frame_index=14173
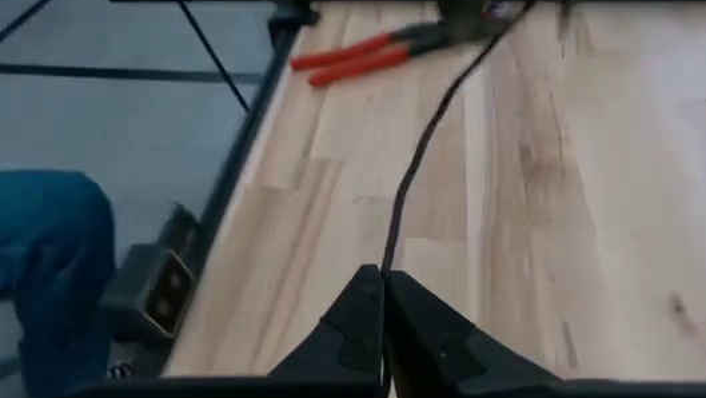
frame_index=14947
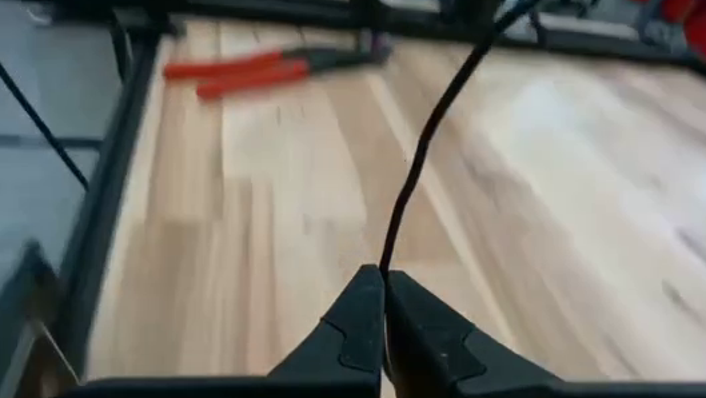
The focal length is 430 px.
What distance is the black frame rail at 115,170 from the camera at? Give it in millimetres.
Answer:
It's about 249 millimeters away.
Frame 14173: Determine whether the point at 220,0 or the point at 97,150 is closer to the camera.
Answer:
The point at 220,0 sits closer.
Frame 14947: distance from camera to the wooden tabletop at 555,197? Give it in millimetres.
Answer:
317 millimeters or so.
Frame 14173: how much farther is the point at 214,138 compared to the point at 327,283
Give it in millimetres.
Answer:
The gap is 1243 millimeters.
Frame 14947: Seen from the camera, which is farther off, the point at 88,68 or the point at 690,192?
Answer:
I'd go with the point at 88,68.
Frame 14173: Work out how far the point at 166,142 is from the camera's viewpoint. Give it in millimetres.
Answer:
Close to 1536 millimeters.
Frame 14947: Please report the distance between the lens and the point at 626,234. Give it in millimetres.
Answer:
Around 297 millimeters.
